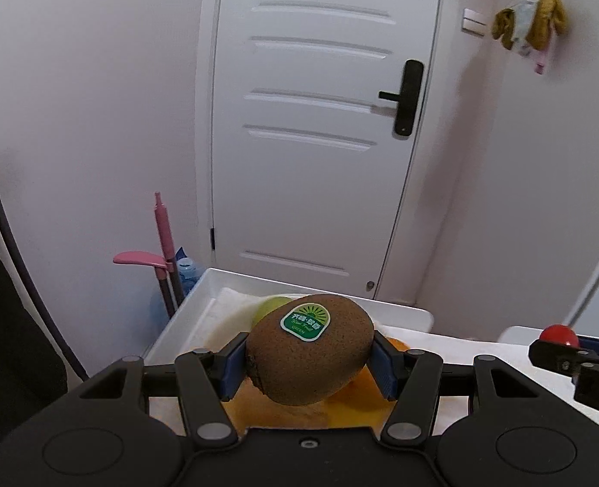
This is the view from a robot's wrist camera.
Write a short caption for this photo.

A stickered kiwi is held in a gripper over a tray of fruit.

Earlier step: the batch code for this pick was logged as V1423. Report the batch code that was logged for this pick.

The logged batch code was V1423.

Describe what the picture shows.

A black gripper holds a brown fruit with a green sticker above a white tray containing other fruit, with a white door in the background.

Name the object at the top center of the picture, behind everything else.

It is a white door with a dark handle.

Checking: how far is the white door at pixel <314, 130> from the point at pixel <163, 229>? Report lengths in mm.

788 mm

